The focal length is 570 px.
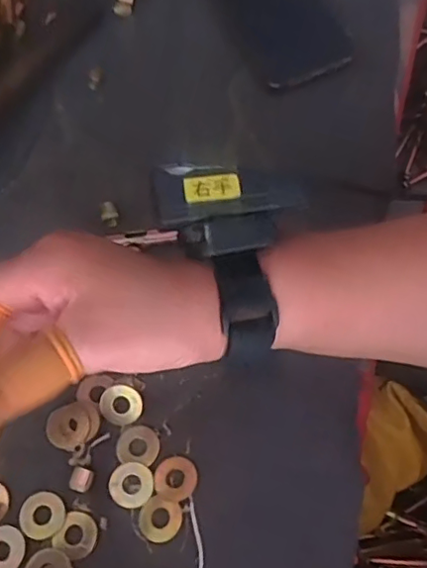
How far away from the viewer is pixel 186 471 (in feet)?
1.044

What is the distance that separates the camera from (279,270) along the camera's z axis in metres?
0.254

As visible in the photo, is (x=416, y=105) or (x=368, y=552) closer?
(x=368, y=552)

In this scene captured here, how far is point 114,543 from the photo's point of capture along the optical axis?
1.010 feet

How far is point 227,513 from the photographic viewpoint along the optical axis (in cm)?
30.8

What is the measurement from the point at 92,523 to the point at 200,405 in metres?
0.087

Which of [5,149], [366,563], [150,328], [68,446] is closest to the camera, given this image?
[150,328]

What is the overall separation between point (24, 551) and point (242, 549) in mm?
117

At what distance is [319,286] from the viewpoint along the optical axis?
0.256 metres

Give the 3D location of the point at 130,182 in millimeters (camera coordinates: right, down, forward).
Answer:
(-56, -68, 394)

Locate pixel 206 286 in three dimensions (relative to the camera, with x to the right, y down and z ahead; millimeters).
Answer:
(-2, 2, 250)

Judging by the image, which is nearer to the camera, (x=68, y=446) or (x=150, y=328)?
(x=150, y=328)

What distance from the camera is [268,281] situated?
0.253 m

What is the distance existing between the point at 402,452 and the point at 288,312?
276 mm

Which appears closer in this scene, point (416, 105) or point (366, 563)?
point (366, 563)

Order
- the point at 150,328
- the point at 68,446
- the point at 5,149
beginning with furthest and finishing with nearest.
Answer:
the point at 5,149
the point at 68,446
the point at 150,328

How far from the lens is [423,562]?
0.509 m

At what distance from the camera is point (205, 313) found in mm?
244

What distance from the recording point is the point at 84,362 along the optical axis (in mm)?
225

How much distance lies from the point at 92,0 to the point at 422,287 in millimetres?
370

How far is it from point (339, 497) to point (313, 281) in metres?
0.137

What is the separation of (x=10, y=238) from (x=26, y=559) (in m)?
0.201

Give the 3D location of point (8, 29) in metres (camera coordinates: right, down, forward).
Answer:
(-0.156, -0.195, 0.451)
